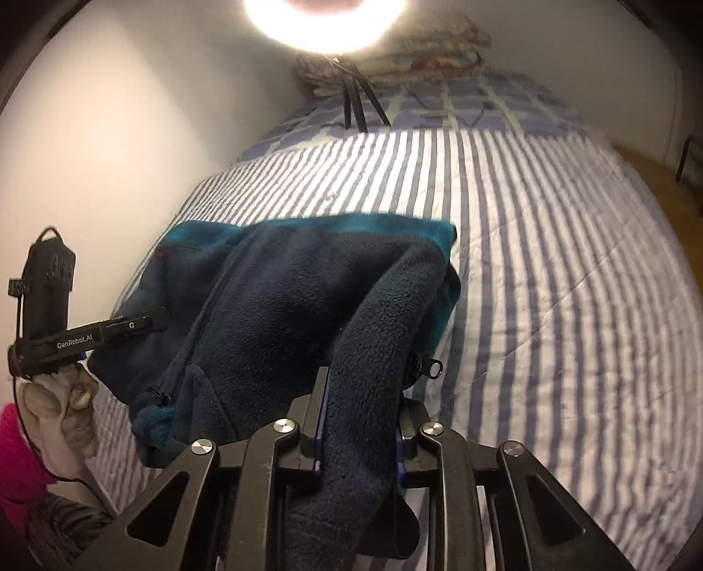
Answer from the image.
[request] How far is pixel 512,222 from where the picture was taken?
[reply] approximately 24.8 cm
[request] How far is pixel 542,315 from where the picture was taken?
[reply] approximately 18.6 cm
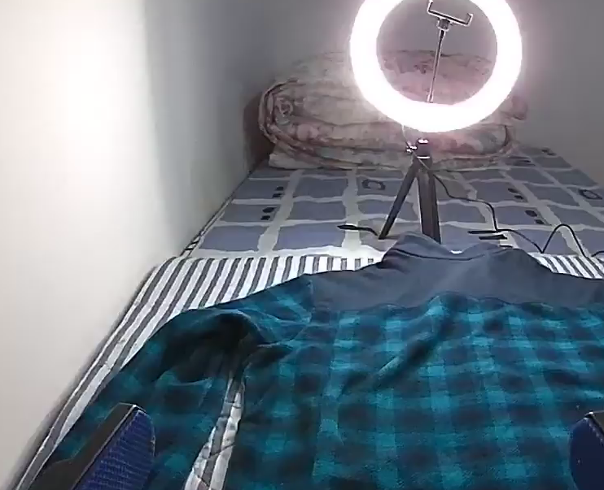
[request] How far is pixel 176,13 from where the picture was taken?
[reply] approximately 75.5 cm
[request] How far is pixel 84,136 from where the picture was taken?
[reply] approximately 54.0 cm
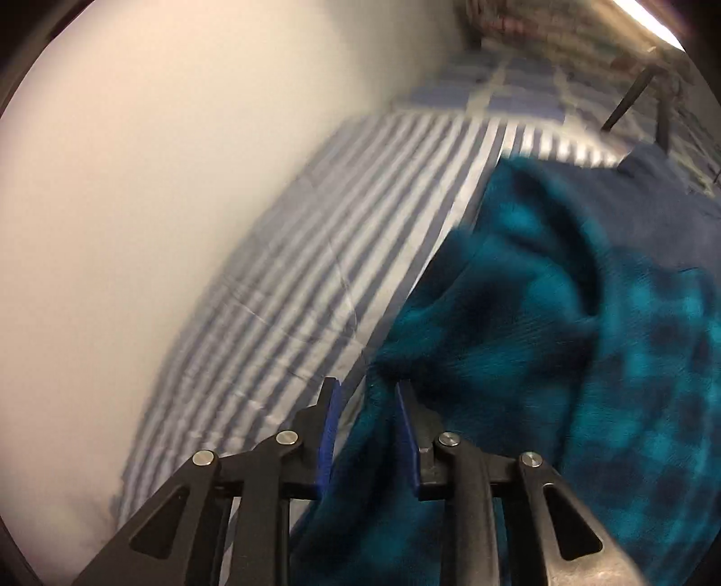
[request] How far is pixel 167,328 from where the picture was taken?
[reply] approximately 25.8 cm
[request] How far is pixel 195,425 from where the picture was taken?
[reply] approximately 20.2 cm
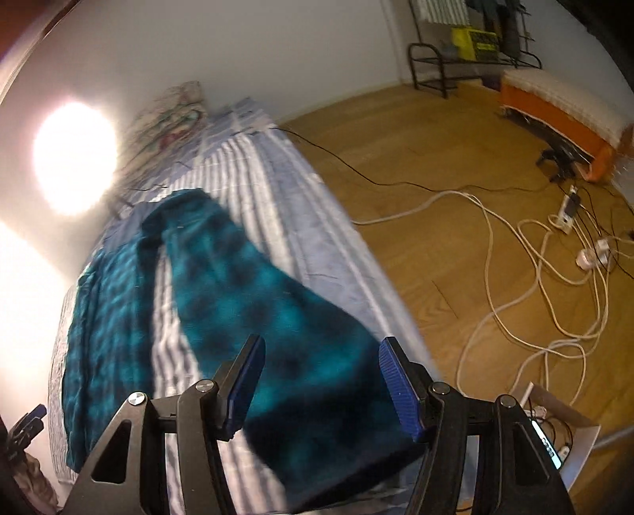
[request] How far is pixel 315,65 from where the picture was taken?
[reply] approximately 123.6 cm
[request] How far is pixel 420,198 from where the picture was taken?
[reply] approximately 68.0 cm
